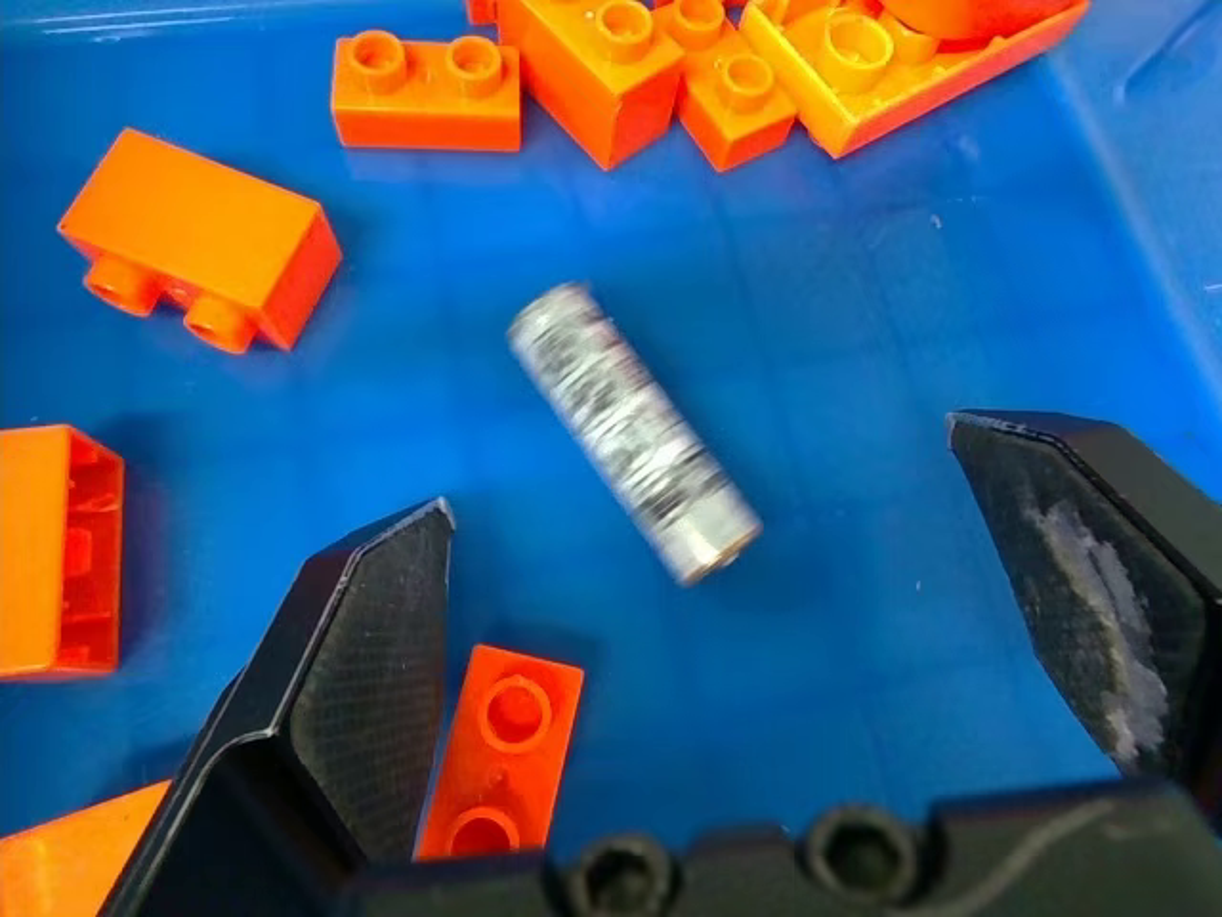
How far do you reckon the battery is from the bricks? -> about 7.1 cm
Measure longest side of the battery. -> about 5.1 cm
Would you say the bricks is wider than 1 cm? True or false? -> true
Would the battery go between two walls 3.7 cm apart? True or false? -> true
